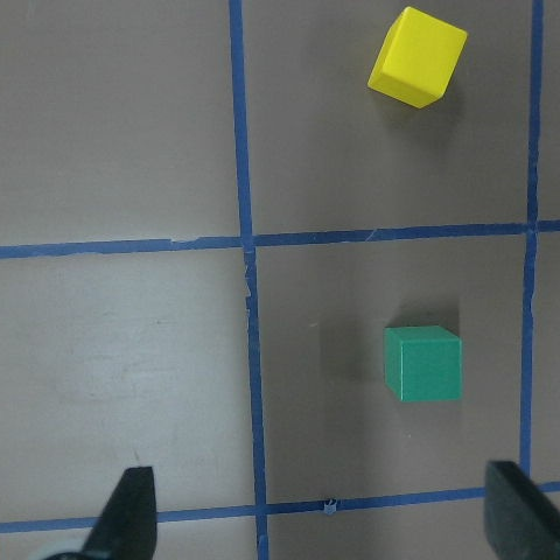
Relative to my gripper, is the yellow cube at [417, 56] on the left or the right? right
Is the gripper currently to the right of the green cube at [421, 363], so that it must move left? no
the depth at the green cube at [421, 363]? about 416 mm
Report the yellow cube at [417, 56]'s offset above or below the gripper's aim line in the end effector's frame. 192 mm up
